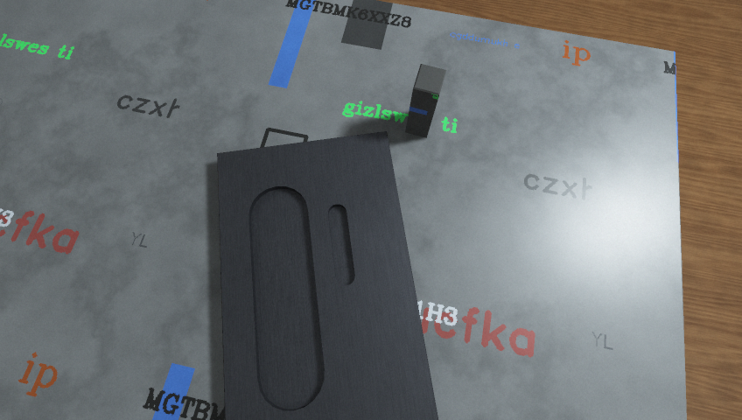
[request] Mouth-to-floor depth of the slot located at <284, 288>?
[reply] 0.5 cm.
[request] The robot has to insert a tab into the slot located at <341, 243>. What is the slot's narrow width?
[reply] 1.3 cm.
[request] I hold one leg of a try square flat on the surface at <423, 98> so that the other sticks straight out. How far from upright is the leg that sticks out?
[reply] 90 deg.
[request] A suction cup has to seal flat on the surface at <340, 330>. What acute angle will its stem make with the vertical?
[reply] 0 deg.
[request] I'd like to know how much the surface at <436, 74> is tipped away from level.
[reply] 0 deg.
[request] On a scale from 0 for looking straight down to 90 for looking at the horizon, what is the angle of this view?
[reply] 18 deg.
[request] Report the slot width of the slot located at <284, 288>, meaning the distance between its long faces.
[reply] 4.0 cm.
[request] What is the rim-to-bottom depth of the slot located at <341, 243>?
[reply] 0.5 cm.
